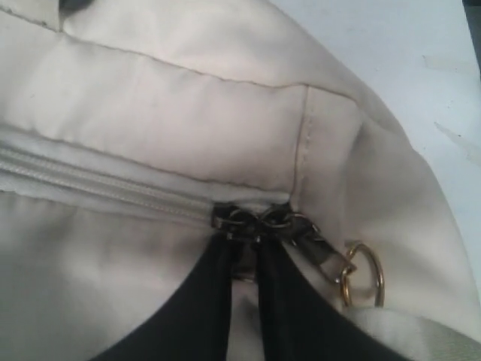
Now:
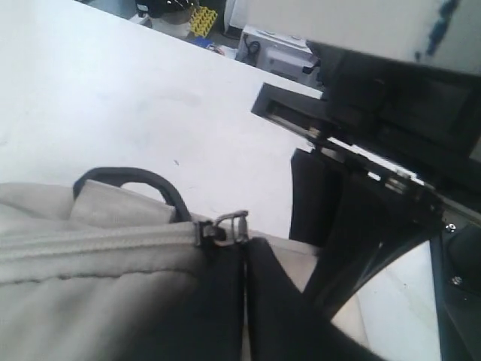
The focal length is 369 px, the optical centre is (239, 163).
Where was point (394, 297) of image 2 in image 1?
[449, 151]
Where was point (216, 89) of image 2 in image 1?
out of view
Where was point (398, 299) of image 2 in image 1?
[455, 152]
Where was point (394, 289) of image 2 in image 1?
[449, 142]
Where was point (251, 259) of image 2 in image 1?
on the gripper
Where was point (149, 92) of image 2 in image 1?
out of view
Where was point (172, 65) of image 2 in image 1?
out of view
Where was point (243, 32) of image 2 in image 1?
out of view
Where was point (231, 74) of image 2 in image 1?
out of view
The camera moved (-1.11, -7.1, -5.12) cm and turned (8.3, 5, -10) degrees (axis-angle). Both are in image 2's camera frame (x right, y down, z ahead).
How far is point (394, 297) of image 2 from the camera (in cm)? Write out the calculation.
Match in image 1: (449, 151)
Lens distortion: small
With the camera's turn undone = (449, 151) rotated by (-8.3, -5, 10) degrees = (405, 237)
Shift in y = 237 − 297 = -60 px
Pixels from centre = 237 − 163 = 74 px
Depth = (focal length × move down − pixels from centre × move ahead) ÷ shift = (369 × (-7.1) − 74 × (-5.12)) ÷ (-60) = (-2619.9 − (-378.88)) ÷ (-60) = -2241.02 ÷ (-60) = 37.4 cm
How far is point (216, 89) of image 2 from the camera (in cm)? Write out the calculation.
Match in image 1: out of view, so can't triangulate
Depth ≈ 57.3 cm
